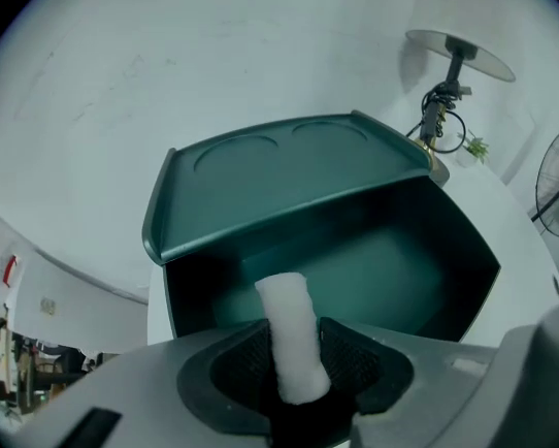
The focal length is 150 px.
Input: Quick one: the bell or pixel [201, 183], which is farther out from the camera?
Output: I'd need a view that shows the bell, and this one doesn't.
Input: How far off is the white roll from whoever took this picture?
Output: ~86 millimeters.
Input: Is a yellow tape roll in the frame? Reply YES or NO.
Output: NO.
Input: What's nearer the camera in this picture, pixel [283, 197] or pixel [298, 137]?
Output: Pixel [283, 197].
